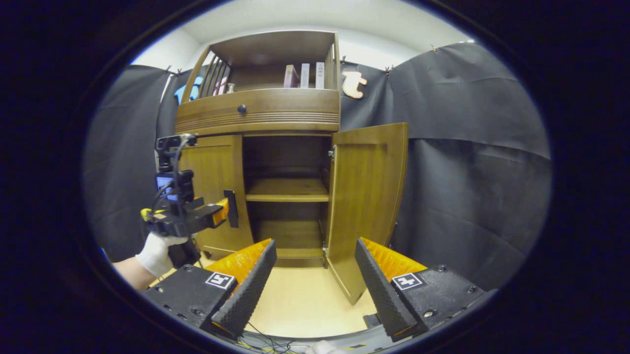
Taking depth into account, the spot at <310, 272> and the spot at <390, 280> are 0.54 metres apart.
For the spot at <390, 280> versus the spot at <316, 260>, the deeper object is the spot at <316, 260>.
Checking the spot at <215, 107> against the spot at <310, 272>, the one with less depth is the spot at <215, 107>.
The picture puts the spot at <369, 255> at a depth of 0.11 metres.
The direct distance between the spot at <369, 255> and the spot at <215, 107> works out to 0.57 metres.
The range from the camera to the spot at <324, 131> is 0.47 metres.
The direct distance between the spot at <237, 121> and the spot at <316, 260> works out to 0.64 metres.
